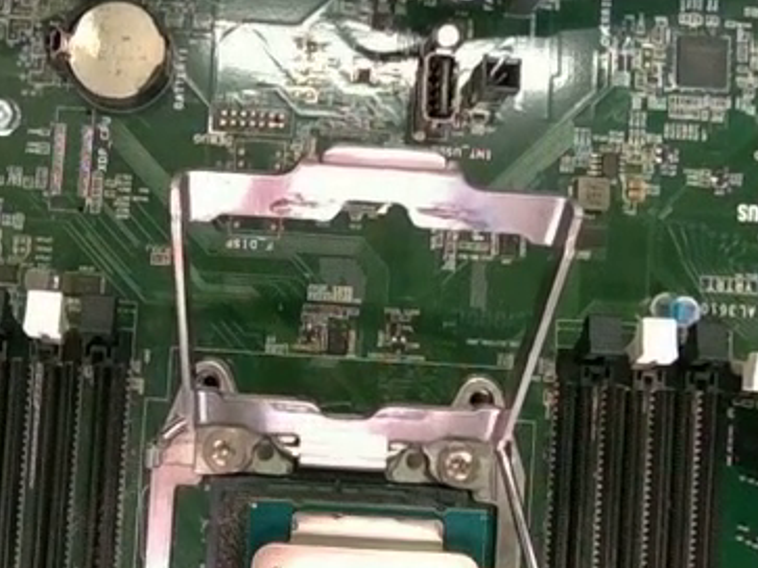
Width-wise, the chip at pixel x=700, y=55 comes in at 1.2 centimeters.
